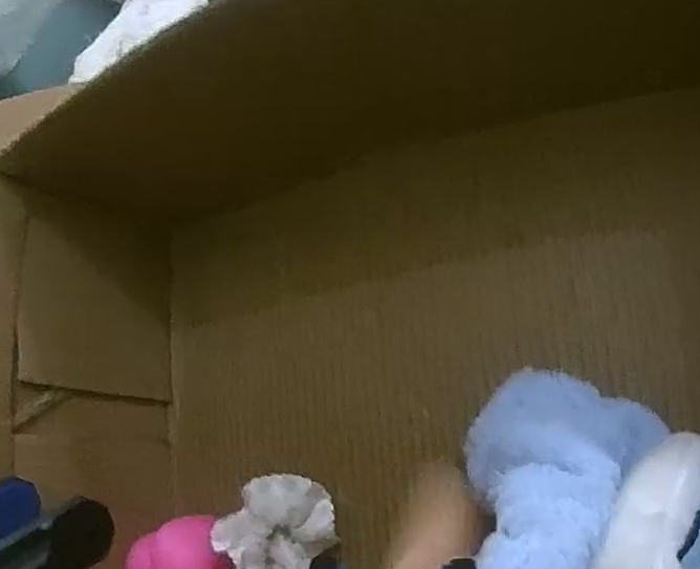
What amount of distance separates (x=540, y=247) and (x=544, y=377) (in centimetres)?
5.5

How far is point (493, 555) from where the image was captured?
0.12 metres

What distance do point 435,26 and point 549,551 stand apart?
140mm

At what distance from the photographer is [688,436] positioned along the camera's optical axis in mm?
132

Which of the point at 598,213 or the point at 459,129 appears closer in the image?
the point at 598,213

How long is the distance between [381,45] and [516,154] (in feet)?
0.21

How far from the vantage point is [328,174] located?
257mm

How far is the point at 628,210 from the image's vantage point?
0.19 meters

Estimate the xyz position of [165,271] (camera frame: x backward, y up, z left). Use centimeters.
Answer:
(-28.9, 0.8, 8.5)

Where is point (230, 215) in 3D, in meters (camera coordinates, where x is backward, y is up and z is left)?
(-0.282, 0.031, 0.053)

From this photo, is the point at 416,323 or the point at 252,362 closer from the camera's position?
the point at 416,323

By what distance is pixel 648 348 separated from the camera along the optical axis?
178 mm

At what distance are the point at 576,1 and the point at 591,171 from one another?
2.47 inches

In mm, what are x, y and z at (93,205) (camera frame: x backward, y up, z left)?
(-257, 37, 107)

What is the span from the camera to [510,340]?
0.20 meters

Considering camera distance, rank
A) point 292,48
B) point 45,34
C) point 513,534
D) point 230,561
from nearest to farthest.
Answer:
point 513,534 < point 292,48 < point 230,561 < point 45,34

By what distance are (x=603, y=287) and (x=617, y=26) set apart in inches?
3.20

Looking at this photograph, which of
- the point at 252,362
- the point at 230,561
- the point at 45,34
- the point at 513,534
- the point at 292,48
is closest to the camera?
the point at 513,534

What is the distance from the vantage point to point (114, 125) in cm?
20.7

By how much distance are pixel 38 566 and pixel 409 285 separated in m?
0.15

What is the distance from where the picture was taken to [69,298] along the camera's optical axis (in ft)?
0.79

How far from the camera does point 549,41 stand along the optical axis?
177 millimetres

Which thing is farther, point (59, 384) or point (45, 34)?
point (45, 34)
